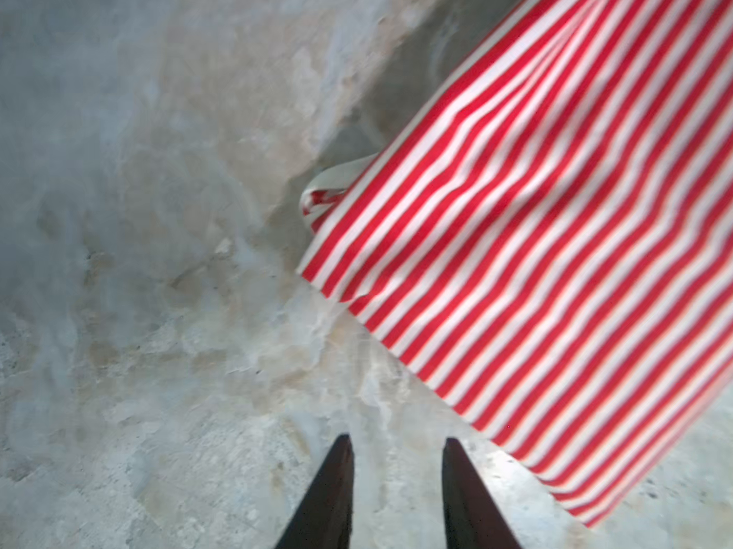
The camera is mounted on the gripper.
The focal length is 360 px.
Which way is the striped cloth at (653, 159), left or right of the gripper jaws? right
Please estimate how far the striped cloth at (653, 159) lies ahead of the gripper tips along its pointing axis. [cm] 8 cm
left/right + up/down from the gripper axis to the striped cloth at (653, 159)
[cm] 11 cm to the right and 5 cm up
